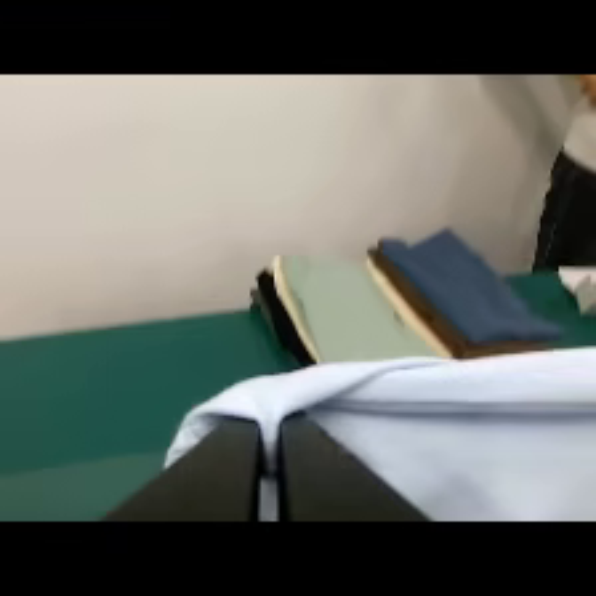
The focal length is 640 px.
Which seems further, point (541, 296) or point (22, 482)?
point (541, 296)

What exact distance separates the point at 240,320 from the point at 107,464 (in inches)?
15.42

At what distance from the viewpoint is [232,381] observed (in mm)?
1072

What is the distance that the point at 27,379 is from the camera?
1.078m

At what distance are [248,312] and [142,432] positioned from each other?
1.171 ft

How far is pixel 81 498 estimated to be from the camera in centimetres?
87.9

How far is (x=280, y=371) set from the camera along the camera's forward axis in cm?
109.4

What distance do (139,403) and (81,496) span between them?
19.2 centimetres

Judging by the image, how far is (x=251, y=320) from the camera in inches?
47.76

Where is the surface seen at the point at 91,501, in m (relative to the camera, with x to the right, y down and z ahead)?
(-0.255, 0.265, 0.876)

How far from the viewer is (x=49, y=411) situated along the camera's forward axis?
1.017m

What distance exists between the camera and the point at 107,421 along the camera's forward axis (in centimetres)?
99.8

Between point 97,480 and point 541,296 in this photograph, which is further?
point 541,296

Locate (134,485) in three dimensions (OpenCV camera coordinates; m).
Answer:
(-0.202, 0.249, 0.899)

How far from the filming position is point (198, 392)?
3.449 feet

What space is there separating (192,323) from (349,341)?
301mm

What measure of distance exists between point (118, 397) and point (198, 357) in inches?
6.20

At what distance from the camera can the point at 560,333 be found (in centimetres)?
116.6

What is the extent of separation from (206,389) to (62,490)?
0.901 ft

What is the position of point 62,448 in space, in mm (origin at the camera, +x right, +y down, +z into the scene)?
(-321, 209, 954)
